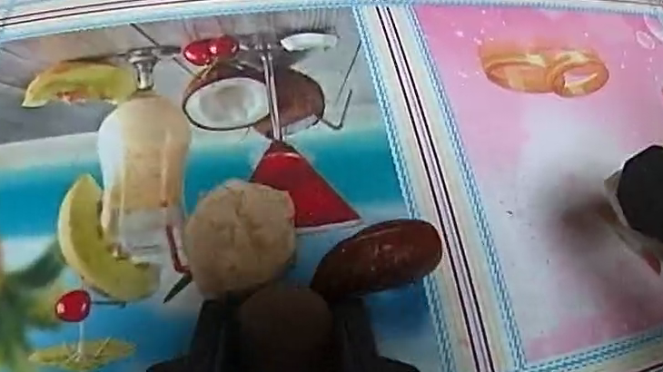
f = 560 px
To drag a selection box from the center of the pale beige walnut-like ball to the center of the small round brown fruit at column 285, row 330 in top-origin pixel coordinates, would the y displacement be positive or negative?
positive
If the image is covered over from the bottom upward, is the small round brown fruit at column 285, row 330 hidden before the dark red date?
yes
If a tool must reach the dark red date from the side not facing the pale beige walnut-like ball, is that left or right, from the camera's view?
right
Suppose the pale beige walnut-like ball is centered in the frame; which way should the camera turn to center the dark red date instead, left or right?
right
